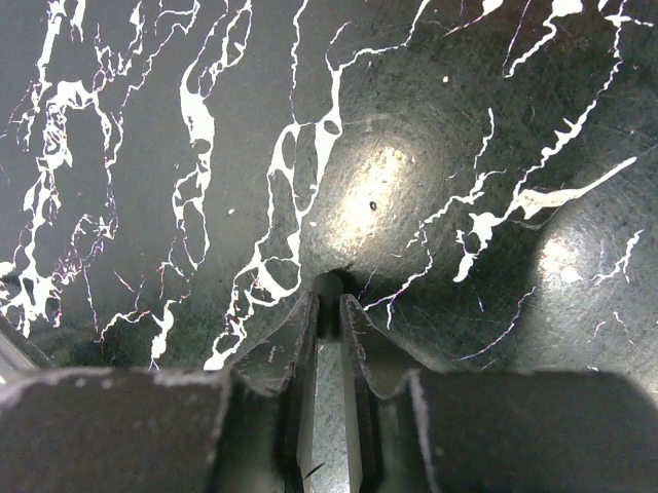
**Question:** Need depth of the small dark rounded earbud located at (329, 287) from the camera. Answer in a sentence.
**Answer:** The camera sees the small dark rounded earbud located at (329, 287) at a depth of 0.155 metres.

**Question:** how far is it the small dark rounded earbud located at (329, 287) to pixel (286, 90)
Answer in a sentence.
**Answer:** Measured in 3D, the distance from the small dark rounded earbud located at (329, 287) to pixel (286, 90) is 0.078 metres.

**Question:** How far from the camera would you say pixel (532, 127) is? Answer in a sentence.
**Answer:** In camera coordinates, pixel (532, 127) has a depth of 0.127 metres.

